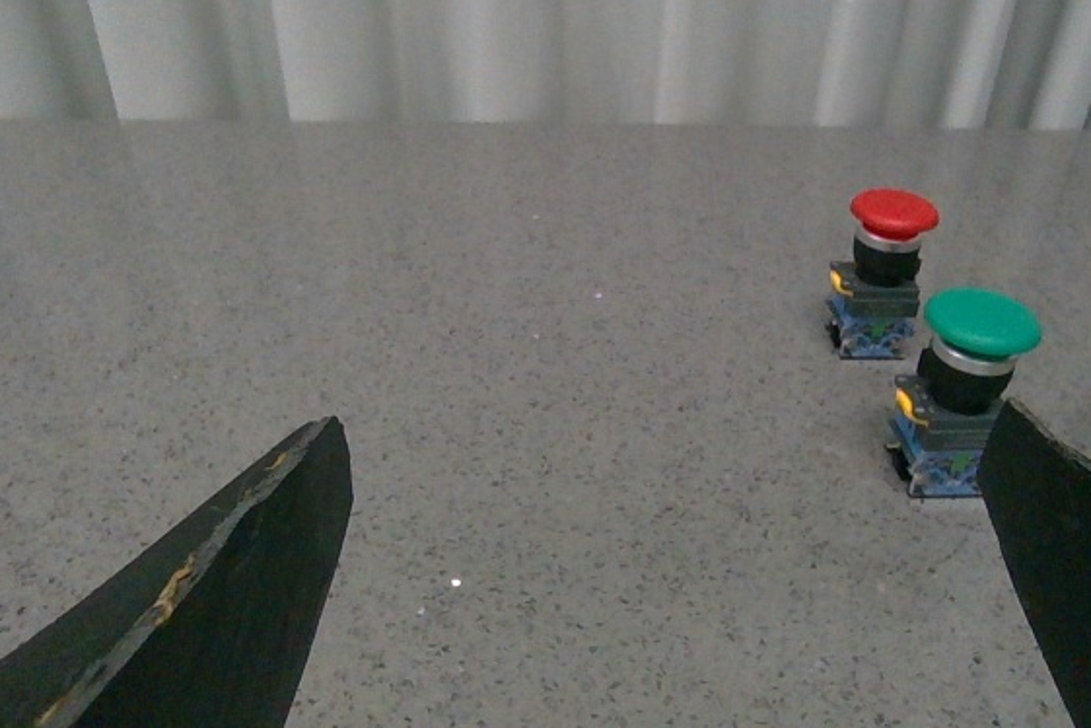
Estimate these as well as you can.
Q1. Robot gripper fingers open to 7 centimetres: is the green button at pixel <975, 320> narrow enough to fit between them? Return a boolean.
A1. True

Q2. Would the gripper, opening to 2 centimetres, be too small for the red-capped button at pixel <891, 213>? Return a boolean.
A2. True

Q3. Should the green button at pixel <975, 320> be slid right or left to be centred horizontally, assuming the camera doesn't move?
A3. Left.

